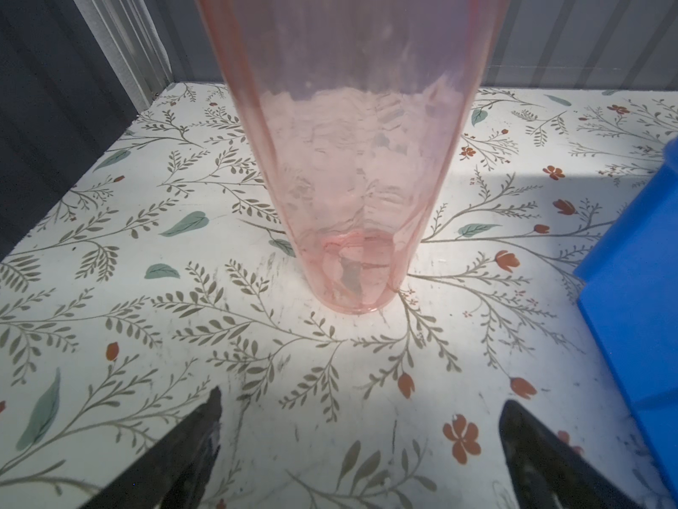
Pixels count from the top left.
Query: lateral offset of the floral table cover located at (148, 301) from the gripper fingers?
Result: Should be 12.2 centimeters to the left.
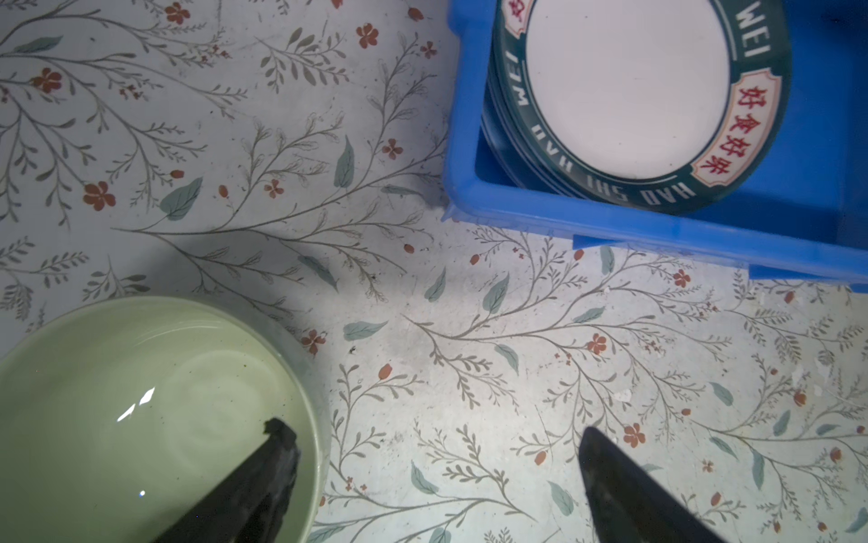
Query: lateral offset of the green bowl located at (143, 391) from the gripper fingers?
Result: Should be 19.1 centimeters to the left.
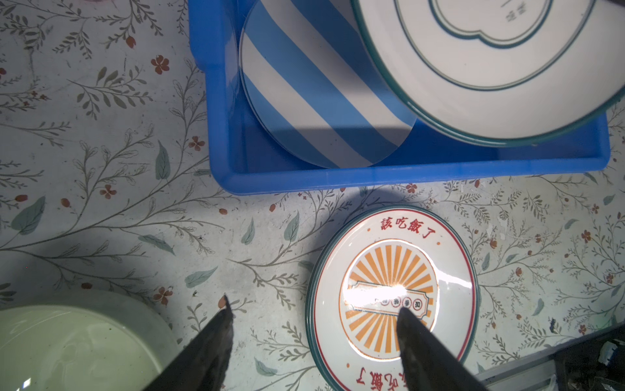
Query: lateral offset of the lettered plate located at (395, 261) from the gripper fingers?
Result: Should be 10.0 centimeters to the right.
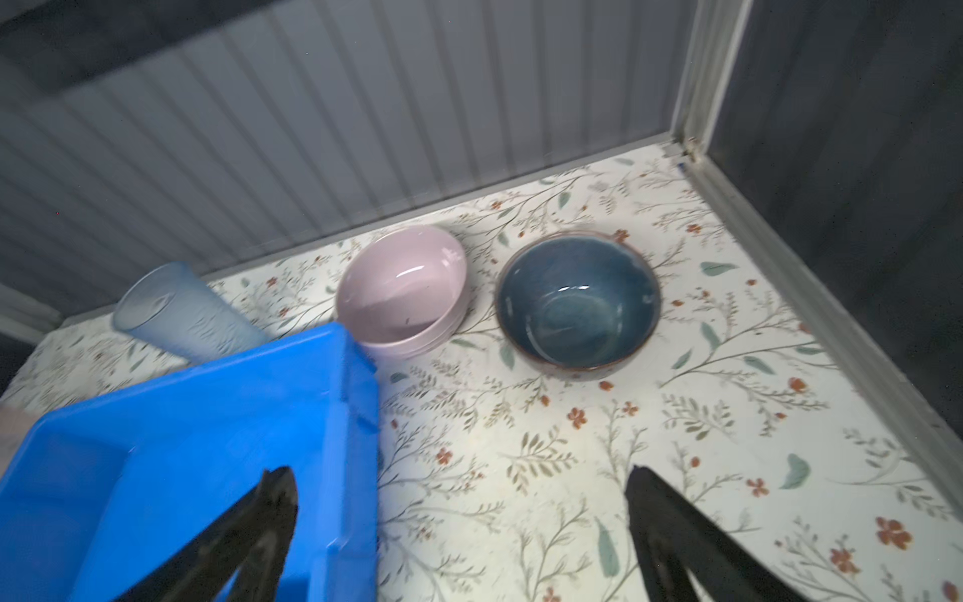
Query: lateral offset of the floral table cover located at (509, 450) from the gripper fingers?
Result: Should be 4.4 centimeters to the right.
